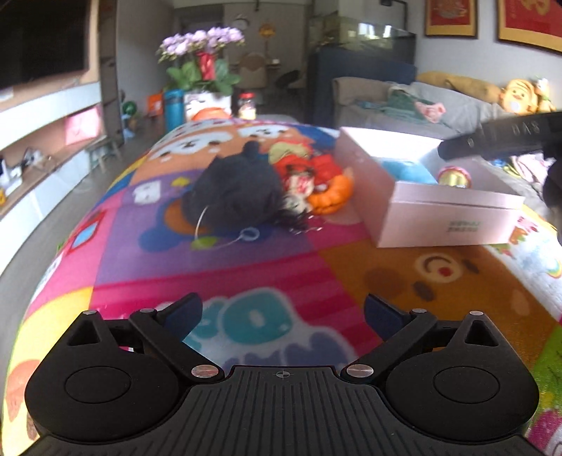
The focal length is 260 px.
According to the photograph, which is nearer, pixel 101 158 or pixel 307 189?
pixel 307 189

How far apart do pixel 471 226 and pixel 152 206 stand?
13.91 inches

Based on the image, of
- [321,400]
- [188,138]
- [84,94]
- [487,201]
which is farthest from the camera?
[84,94]

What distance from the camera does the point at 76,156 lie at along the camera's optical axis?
1476 millimetres

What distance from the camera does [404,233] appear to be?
226 millimetres

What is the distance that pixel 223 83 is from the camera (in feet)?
3.362

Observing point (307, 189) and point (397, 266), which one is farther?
point (307, 189)

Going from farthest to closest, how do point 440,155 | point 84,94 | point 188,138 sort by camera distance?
1. point 84,94
2. point 188,138
3. point 440,155

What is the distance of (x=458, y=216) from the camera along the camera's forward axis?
0.218 meters

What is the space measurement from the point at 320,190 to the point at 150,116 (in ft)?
13.236

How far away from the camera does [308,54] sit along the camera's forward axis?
2.102 metres

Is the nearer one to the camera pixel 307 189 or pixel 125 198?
pixel 307 189

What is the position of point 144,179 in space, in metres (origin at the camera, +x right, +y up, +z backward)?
(-0.196, 0.074, -0.333)

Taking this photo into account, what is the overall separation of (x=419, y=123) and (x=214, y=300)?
4.965ft

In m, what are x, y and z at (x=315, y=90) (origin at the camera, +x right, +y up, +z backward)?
(0.290, 1.211, -2.018)

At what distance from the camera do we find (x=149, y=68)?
9.584ft

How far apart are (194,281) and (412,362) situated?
16.9cm

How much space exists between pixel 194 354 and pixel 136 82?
3.697m

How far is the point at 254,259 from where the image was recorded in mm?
220

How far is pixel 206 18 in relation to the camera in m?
4.048

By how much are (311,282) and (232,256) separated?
0.228 ft

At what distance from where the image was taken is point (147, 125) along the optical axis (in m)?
2.946

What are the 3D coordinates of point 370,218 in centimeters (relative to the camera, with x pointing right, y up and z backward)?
(8.8, 1.3, -25.2)
